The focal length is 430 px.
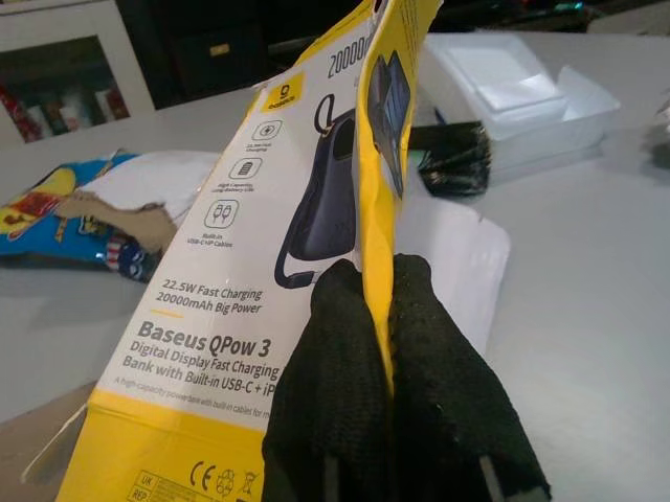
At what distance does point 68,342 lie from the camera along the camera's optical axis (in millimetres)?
224

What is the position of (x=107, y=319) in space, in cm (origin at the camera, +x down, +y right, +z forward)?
(3.7, -12.7, 23.6)

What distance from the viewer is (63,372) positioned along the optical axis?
0.676 ft

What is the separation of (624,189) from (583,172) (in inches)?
1.31

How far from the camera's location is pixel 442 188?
295 millimetres

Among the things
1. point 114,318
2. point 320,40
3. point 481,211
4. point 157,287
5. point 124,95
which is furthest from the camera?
point 124,95

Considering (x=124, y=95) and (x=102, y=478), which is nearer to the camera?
(x=102, y=478)

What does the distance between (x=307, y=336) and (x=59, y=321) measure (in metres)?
0.23

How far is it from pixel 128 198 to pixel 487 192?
0.24m

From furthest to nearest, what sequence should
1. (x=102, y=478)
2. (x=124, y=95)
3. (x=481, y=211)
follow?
1. (x=124, y=95)
2. (x=481, y=211)
3. (x=102, y=478)

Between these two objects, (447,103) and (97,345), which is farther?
(447,103)

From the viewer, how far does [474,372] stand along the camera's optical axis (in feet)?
0.20

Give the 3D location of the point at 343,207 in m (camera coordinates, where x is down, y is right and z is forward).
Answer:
(-0.014, 0.002, 0.130)

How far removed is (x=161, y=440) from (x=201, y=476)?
0.02 m

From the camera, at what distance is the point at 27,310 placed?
250 mm

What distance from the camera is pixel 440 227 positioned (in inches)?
9.38

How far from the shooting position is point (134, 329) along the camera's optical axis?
0.465ft

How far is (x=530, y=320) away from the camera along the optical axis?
202 millimetres

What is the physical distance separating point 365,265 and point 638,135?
15.17 inches

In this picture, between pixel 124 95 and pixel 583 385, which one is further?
pixel 124 95

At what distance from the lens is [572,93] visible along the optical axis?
1.132 feet

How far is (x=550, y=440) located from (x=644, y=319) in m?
0.09

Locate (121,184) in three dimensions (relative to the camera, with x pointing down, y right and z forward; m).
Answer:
(-0.042, -0.133, 0.263)
